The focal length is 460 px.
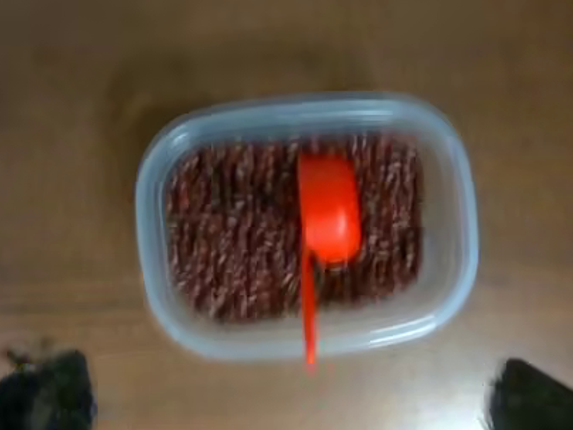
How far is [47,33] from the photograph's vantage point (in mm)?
285

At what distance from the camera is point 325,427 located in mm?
288

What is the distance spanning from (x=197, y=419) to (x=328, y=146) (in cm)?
18.3

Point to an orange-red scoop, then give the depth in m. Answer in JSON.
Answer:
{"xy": [325, 224], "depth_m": 0.226}

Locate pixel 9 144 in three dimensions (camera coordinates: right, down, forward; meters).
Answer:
(-0.169, -0.043, 0.283)

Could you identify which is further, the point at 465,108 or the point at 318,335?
the point at 465,108

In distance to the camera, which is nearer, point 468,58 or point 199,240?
point 199,240

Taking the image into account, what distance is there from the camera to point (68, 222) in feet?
0.929

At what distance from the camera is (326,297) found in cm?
24.4

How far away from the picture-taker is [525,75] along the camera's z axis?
11.70 inches

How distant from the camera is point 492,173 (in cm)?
29.5

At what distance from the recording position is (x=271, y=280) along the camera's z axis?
0.233 meters

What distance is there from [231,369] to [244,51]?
19.8 cm

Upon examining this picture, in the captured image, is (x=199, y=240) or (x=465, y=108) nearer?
(x=199, y=240)

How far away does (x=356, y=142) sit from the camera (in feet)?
0.799

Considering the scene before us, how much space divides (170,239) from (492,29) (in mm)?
246

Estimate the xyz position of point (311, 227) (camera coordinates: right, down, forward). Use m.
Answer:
(0.012, 0.006, 0.226)

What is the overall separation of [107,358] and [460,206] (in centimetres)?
22.2
